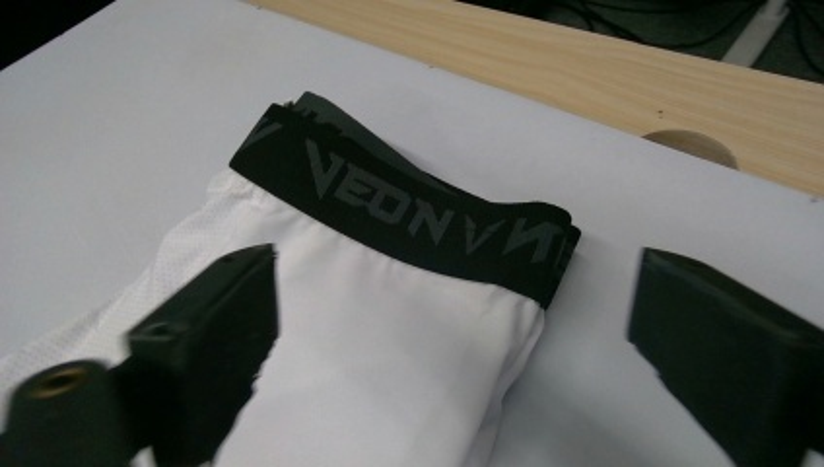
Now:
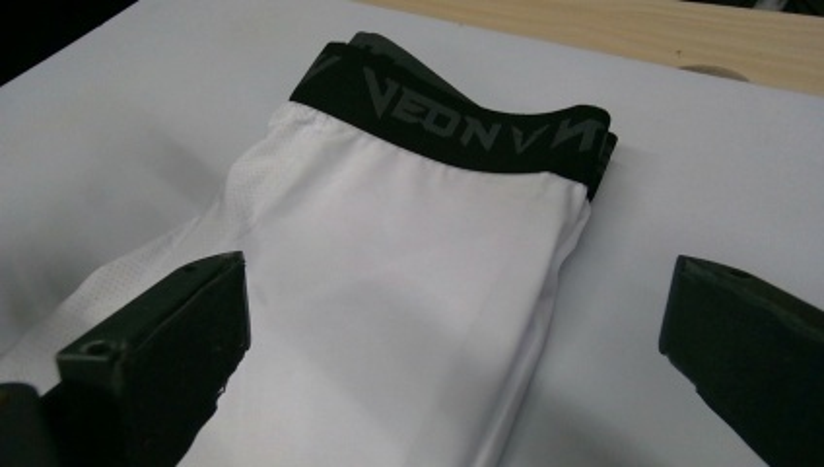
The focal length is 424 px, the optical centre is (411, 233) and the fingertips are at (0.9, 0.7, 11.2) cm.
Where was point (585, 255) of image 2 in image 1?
[535, 378]
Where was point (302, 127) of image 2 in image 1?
[238, 201]
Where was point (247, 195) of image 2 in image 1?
[178, 274]
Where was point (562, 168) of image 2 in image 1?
[512, 281]
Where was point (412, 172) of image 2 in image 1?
[355, 262]
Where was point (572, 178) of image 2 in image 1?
[522, 292]
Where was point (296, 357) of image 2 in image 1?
out of view
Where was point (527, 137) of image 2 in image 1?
[480, 233]
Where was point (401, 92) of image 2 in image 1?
[346, 169]
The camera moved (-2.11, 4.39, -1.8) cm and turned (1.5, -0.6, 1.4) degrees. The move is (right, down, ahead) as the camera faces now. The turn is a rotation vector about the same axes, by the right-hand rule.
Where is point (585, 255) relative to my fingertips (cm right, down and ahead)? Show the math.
Same point in image 1: (535, 378)
Lens distortion: small
With the camera's turn undone = (535, 378) rotated by (-1.5, 0.6, -1.4) degrees = (545, 388)
Disparity in y = 388 - 255 = 133 px
Pixels from centre = 388 - 233 = 155 px
Depth = (focal length * move down - pixels from centre * move ahead) / disparity = (424 * 4.39 - 155 * (-1.8)) / 133 = (1861.36 - (-279)) / 133 = 2140.36 / 133 = 16.1 cm
Right of the camera = (x - centre x) * depth / focal length = (585 - 411) * 16.1 / 424 = 6.6 cm
Down from the camera = (y - centre y) * depth / focal length = (255 - 233) * 16.1 / 424 = 0.8 cm
Offset = (right, down, depth) - fingertips = (6.6, 0.8, 16.1) - (0.9, 0.7, 11.2) = (5.7, 0.1, 4.9) cm
Is that point where the fingertips would close? no
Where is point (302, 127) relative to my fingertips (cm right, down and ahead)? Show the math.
Same point in image 1: (238, 201)
Lens distortion: small
With the camera's turn undone = (238, 201) rotated by (-1.5, 0.6, -1.4) degrees = (243, 216)
Disparity in y = 216 - 127 = 89 px
Pixels from centre = 216 - 233 = -17 px
Depth = (focal length * move down - pixels from centre * move ahead) / disparity = (424 * 4.39 - (-17) * (-1.8)) / 89 = (1861.36 - 30.6) / 89 = 1830.76 / 89 = 20.6 cm
Right of the camera = (x - centre x) * depth / focal length = (302 - 411) * 20.6 / 424 = -5.3 cm
Down from the camera = (y - centre y) * depth / focal length = (127 - 233) * 20.6 / 424 = -5.2 cm
Offset = (right, down, depth) - fingertips = (-5.3, -5.2, 20.6) - (0.9, 0.7, 11.2) = (-6.2, -5.9, 9.4) cm
Is that point where the fingertips would close? no
